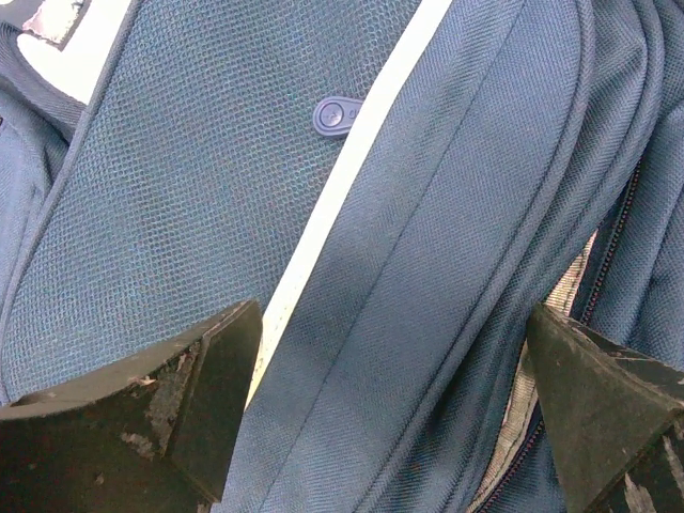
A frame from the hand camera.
> Say which is more distant from the camera: the point at (394, 65) or the point at (203, 337).
point at (394, 65)
> Say which is more distant from the camera: the point at (456, 45) or the point at (279, 149).
point at (279, 149)
> Judging from the image, how far is the point at (601, 154) from the point at (394, 65)? (Unit: mm) Just the number.
64
> How far into the scene is the point at (601, 154), counting from the camera? (Unit: mm) Just the number.
115
> In this picture, how far from the camera is the point at (470, 58)? (Unit: mm) Just the number.
126
> Please tell me the depth of the point at (527, 27) as seen from the camera. (Unit: mm) Just the number.
120
